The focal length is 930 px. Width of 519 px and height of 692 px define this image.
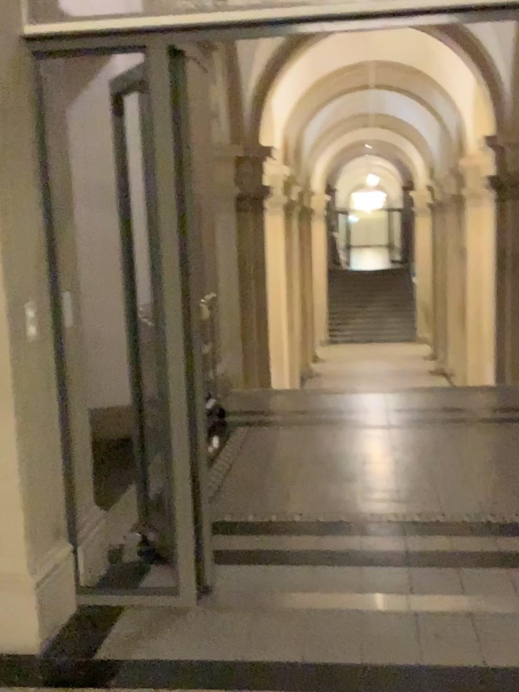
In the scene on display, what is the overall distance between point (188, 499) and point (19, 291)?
1018 millimetres

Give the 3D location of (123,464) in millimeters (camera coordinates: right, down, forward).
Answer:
(-706, 615, 4791)

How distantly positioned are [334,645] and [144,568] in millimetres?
1088

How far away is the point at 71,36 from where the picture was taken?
3421mm

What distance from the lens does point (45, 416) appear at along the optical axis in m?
3.47

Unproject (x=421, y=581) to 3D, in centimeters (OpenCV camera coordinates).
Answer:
(67, 97, 378)

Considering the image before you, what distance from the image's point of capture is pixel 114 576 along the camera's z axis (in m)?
3.91

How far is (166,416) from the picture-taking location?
3.59m

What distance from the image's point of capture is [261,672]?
3020 millimetres

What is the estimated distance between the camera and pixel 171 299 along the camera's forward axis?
11.5 ft

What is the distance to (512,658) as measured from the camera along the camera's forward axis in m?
3.02

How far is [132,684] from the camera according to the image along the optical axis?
297 centimetres

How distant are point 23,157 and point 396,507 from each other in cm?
251

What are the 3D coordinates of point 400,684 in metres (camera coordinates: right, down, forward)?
(0.44, 1.07, 2.89)

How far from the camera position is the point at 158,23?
10.9ft
